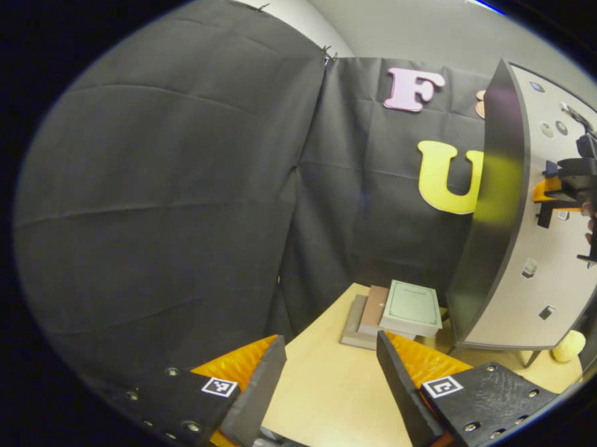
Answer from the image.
From the lens, the cabinet located at x=493, y=206 is about 14 in away.
The spot at pixel x=222, y=308 lies at roughly 29 in from the camera.
The distance of the spot at pixel x=219, y=155 from the cabinet located at x=493, y=206 is about 32 in.
